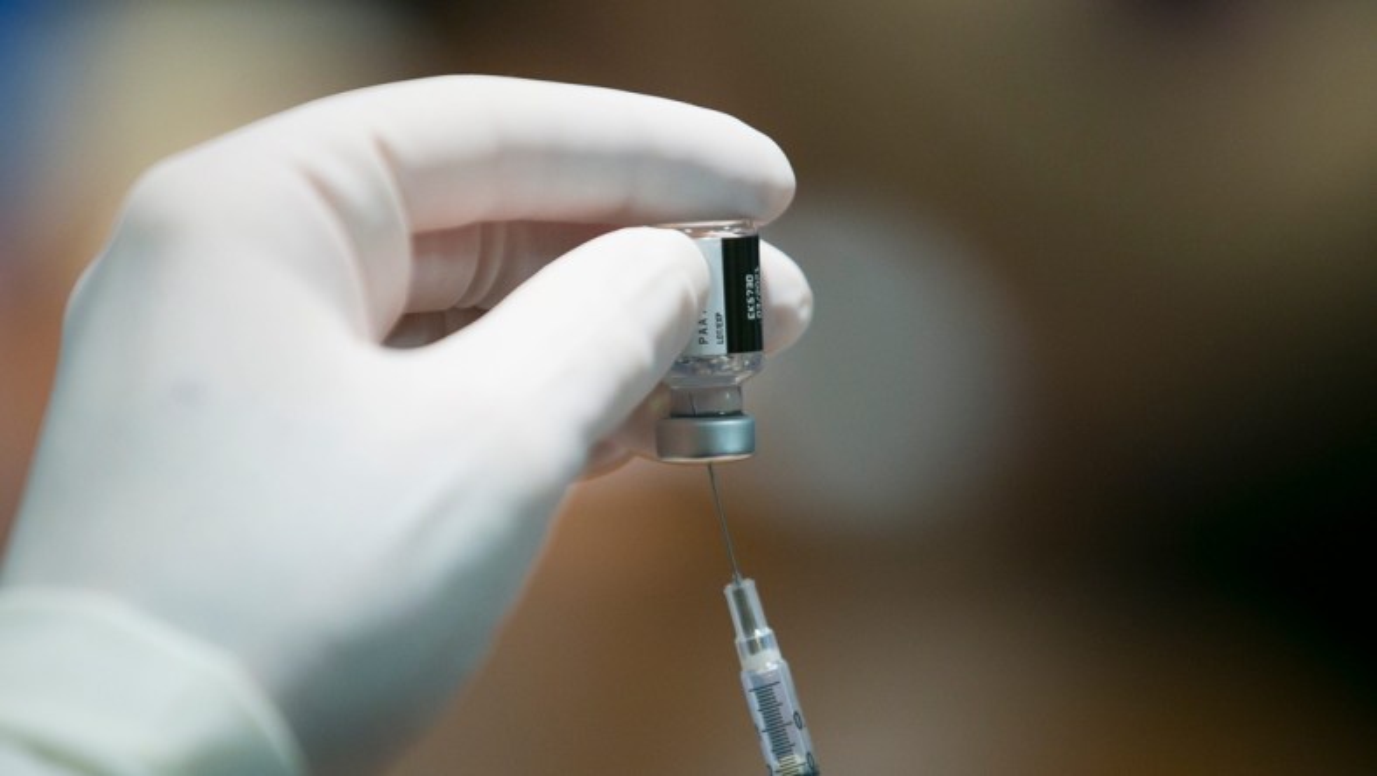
please estimate depth for the vaccine vial located at (717, 352)
Measure in meters. Number only.
0.265
What's the depth of the metal crimp cap located at (705, 437) in this frame? Measure in meters. Number only.
0.266
Estimate the actual length of the metal crimp cap located at (705, 437). Measure in meters. Number only.
0.013
length the vaccine vial located at (717, 352) please
Measure in meters. Number only.
0.033
Any idea how far the syringe needle located at (724, 525) is from the vial label located at (731, 299)? Measure in meters. Number only.
0.041
